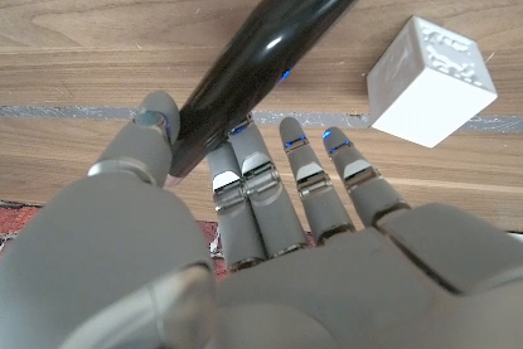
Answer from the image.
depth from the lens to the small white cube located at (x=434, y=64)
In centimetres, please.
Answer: 17.8 cm
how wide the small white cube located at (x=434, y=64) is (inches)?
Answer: 2.8 in
